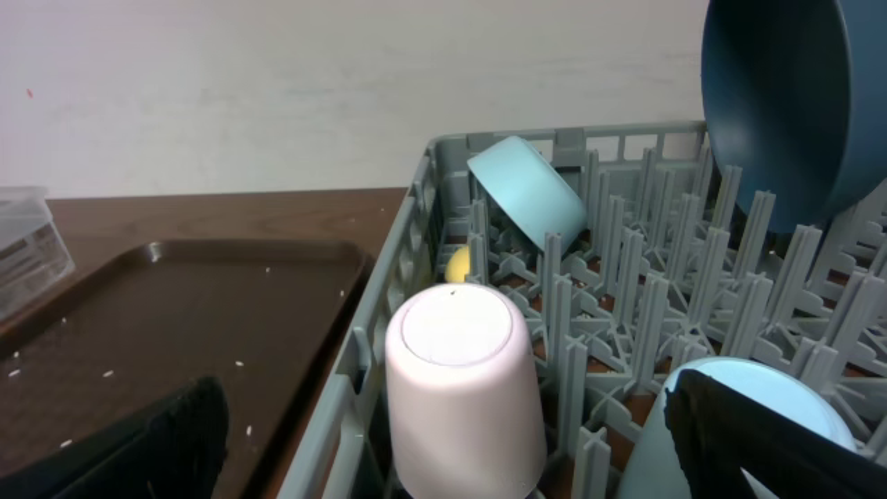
what's the side-to-side gap from the fingers to the light blue cup at [537, 200] -> Right by 7 cm.
How far forward until the jaws are level with the light blue cup at [537, 200]? -> 26 cm.
